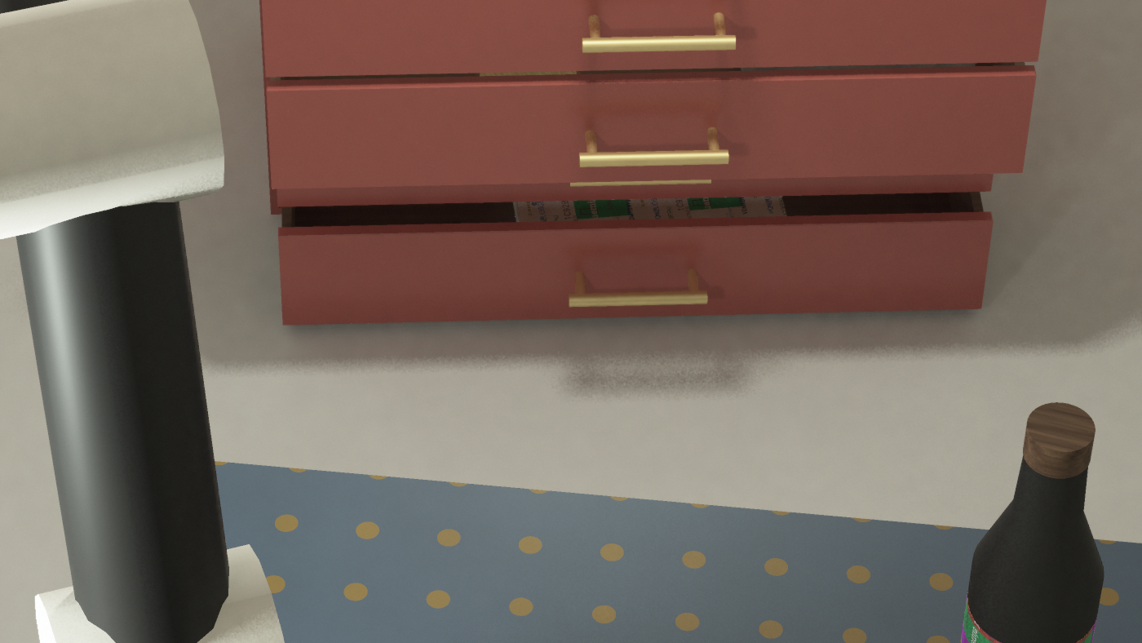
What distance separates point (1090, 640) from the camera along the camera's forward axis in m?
1.676

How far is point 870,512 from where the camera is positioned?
9.555ft

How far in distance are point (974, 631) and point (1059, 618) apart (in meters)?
0.048

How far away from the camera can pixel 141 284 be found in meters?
1.448

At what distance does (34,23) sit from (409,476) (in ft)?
5.056

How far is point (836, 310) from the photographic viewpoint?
10.037 ft

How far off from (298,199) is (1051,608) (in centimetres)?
141.8

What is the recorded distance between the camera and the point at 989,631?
65.49 inches

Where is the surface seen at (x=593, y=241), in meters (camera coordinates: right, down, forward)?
(0.018, -0.065, 2.989)

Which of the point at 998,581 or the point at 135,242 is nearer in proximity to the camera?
the point at 135,242

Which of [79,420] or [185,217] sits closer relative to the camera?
[79,420]

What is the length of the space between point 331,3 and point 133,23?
1294mm

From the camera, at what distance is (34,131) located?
1.392 meters

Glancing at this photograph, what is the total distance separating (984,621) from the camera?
1663 millimetres

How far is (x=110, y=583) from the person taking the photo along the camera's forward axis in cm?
151.6

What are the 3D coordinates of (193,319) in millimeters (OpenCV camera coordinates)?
(-154, -1, 1491)

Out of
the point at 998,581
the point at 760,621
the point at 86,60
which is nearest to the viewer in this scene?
the point at 86,60
